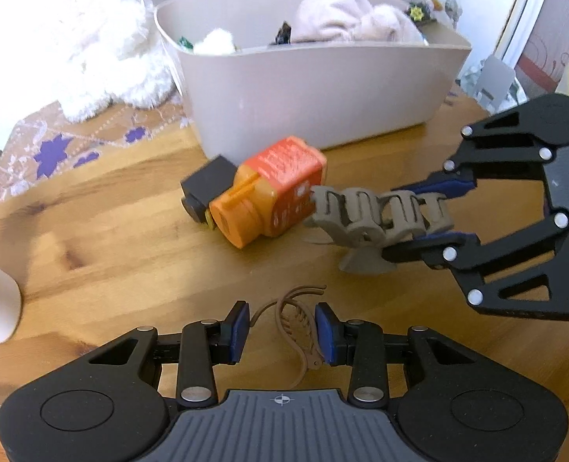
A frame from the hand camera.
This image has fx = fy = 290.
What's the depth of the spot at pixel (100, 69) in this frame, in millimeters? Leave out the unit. 246
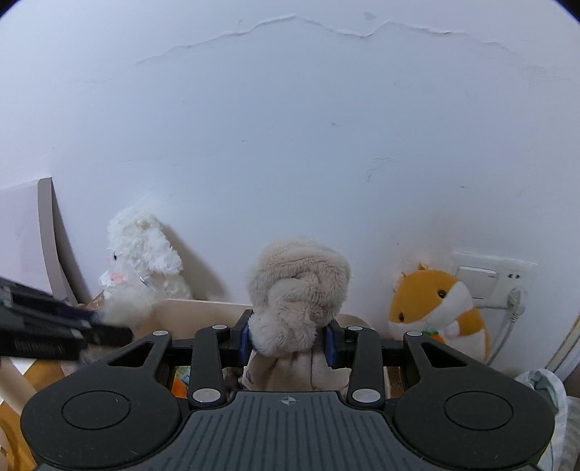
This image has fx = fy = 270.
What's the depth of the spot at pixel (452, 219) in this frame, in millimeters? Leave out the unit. 302
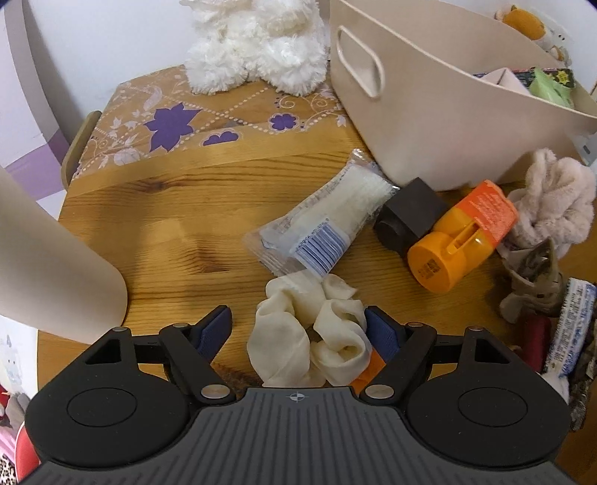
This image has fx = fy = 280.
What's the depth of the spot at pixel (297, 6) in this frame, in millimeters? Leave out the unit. 180
